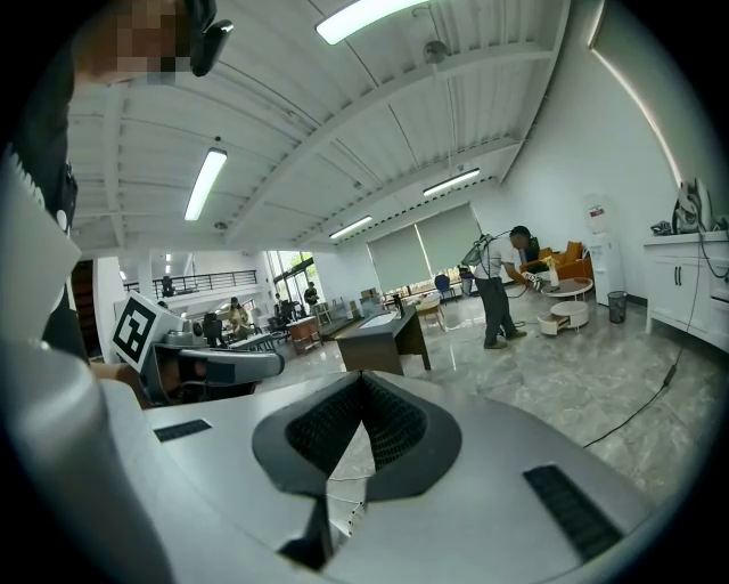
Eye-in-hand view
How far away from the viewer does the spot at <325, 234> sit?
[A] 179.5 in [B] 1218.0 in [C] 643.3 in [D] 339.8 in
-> A
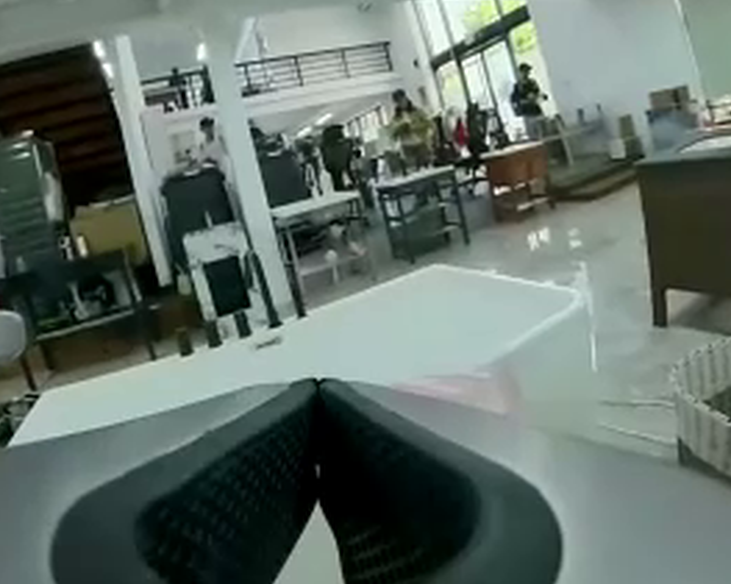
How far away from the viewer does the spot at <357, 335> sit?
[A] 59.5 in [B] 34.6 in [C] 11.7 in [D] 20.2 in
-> A
